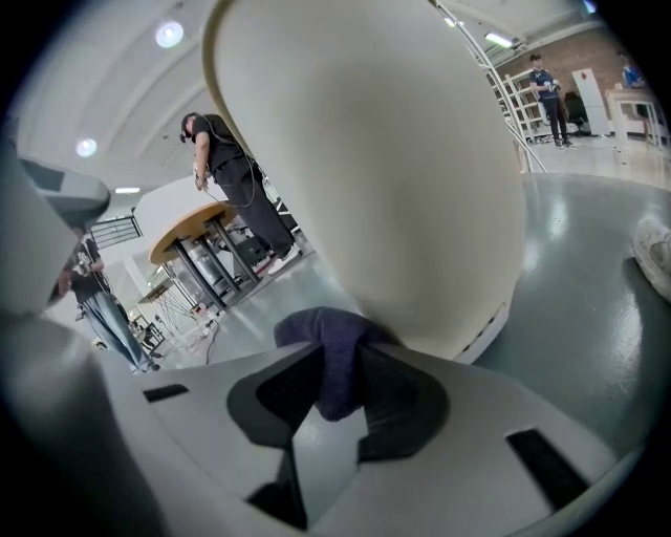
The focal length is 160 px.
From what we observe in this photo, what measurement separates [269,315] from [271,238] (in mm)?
733

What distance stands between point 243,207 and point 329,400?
51.49 inches

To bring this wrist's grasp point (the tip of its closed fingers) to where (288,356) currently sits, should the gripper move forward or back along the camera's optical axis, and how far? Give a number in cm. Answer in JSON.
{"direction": "back", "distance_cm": 2.9}

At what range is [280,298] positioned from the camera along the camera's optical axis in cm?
73.9

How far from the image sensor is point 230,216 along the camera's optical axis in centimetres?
142.2

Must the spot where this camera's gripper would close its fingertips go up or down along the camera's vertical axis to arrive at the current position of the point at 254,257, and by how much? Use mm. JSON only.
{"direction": "up", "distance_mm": 131}

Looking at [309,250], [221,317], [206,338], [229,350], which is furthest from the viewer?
[309,250]

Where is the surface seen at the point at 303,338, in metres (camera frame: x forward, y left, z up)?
(0.106, 0.024, -0.054)

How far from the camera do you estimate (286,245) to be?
4.047ft

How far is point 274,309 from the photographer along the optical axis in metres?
0.65

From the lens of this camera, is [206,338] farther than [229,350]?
Yes

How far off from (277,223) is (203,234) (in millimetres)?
903

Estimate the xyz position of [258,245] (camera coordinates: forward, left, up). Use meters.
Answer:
(2.145, 1.142, 0.251)

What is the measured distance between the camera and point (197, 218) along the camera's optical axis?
94.1cm

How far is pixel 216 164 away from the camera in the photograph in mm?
900

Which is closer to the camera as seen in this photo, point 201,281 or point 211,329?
point 211,329

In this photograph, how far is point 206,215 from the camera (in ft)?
3.31

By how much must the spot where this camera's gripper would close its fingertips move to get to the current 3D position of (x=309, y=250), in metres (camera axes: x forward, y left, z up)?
(1.283, 0.237, 0.170)

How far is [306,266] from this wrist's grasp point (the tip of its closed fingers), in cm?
89.5

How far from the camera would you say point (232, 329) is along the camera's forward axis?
0.70 metres

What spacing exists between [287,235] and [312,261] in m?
0.40

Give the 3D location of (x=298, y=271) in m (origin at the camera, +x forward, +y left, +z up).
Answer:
(1.006, 0.253, -0.051)

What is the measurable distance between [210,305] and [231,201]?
1876 millimetres

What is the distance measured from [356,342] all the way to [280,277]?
109.8 cm

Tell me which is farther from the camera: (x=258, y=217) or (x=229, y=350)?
(x=258, y=217)

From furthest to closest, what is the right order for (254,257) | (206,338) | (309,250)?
(254,257) > (309,250) > (206,338)

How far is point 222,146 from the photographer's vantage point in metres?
0.87
